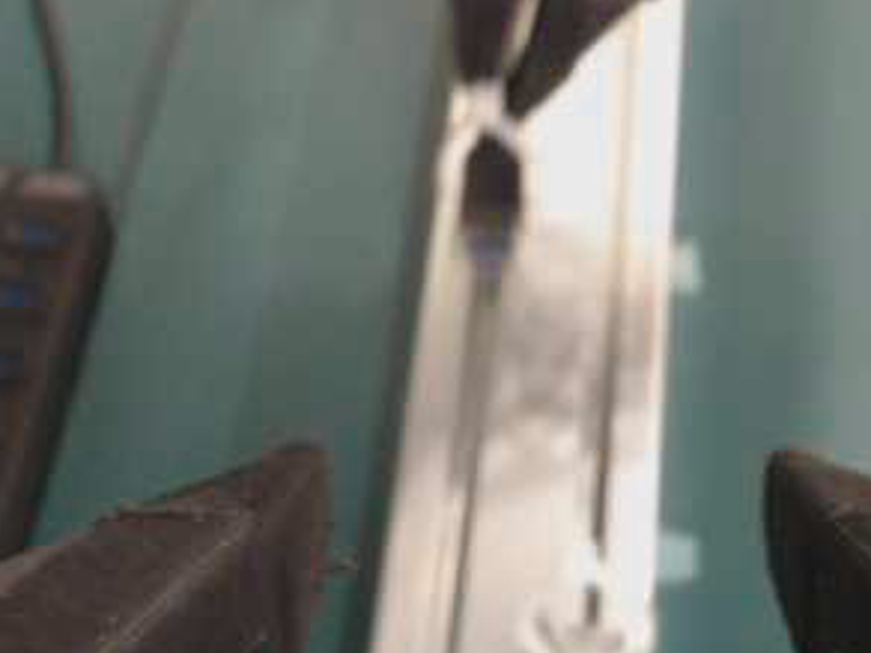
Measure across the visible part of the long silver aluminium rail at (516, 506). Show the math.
Physical size ≈ 6.2 cm
Endpoints: (392, 499), (657, 516)
Size in pixels = √((657 - 392)² + (516 - 499)²) = 266 px
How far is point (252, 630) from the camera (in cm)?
13.4
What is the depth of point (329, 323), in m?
0.492
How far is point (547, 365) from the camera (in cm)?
46.5
